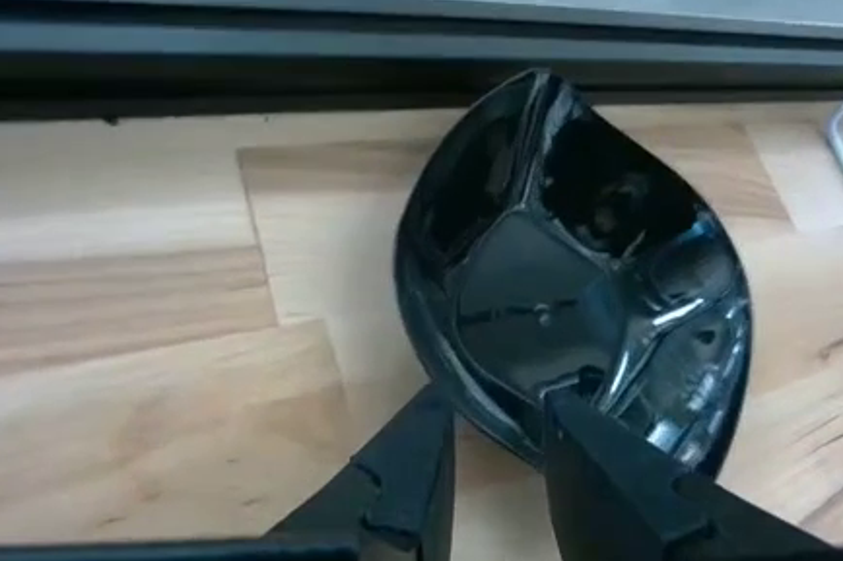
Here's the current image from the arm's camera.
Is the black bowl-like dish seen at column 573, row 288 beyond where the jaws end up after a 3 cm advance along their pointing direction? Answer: Yep
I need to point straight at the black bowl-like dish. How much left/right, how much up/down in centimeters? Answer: Right: 1.9 cm, up: 0.9 cm
